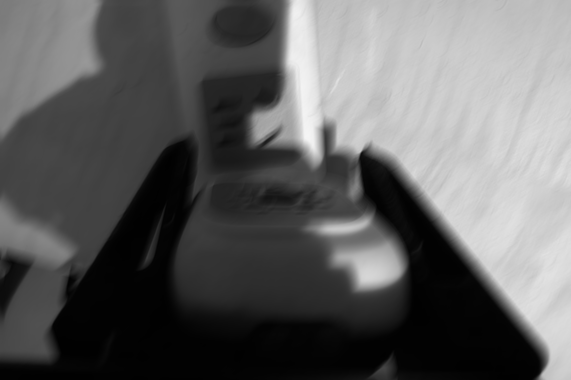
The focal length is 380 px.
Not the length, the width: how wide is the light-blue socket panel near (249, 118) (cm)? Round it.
roughly 3 cm
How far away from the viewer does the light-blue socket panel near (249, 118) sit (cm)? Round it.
roughly 12 cm
